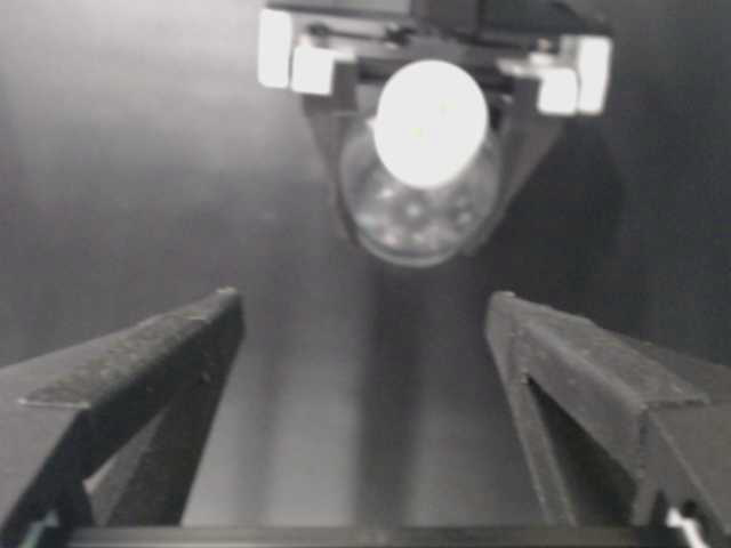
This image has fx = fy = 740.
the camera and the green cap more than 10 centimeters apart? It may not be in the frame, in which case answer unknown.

unknown

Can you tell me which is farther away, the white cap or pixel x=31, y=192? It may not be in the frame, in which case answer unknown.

pixel x=31, y=192

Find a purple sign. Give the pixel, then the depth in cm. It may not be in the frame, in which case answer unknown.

unknown

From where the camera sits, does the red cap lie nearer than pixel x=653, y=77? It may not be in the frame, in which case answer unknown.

unknown

